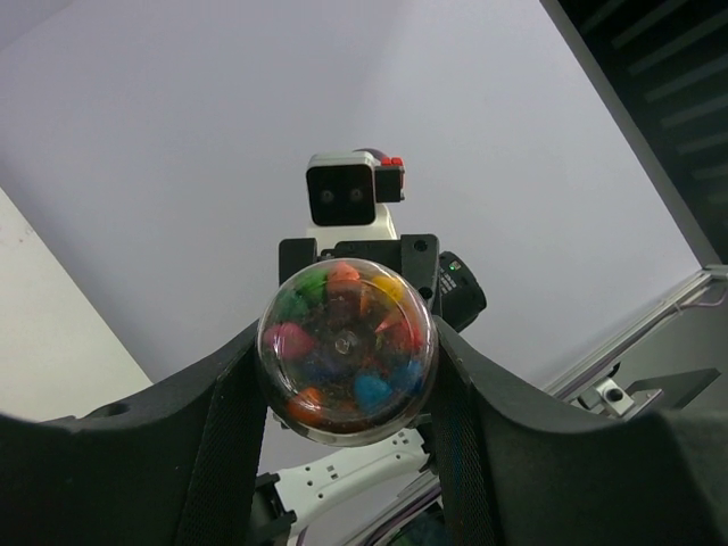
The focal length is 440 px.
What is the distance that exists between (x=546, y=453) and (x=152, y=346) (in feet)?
2.717

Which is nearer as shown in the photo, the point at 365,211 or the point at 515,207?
the point at 365,211

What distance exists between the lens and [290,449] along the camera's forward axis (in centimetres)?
80.2

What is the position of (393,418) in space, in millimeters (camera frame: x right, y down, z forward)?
(6, 36, 112)

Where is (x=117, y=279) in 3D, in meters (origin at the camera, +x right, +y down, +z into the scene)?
(-0.438, 0.005, 0.760)

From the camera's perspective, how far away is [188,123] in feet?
2.498

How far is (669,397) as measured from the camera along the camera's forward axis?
717mm

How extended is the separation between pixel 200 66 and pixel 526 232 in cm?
64.2

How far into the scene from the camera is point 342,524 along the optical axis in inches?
31.56

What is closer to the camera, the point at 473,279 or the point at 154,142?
the point at 473,279

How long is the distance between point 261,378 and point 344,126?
2.380 feet

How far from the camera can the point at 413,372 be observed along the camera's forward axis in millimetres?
113

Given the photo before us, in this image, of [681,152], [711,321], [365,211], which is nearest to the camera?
[365,211]

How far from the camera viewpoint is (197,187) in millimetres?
767

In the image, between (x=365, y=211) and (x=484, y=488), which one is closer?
(x=484, y=488)

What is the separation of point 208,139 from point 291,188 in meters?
0.165

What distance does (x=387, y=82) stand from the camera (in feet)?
2.568

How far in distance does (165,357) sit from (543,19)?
90.8cm

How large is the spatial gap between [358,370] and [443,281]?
225 mm

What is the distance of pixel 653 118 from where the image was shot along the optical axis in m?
2.147

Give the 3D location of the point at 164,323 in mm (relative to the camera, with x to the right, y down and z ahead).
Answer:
(-361, 82, 770)

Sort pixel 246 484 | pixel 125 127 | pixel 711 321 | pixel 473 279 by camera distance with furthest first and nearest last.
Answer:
pixel 711 321
pixel 125 127
pixel 473 279
pixel 246 484

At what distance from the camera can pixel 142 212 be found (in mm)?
760
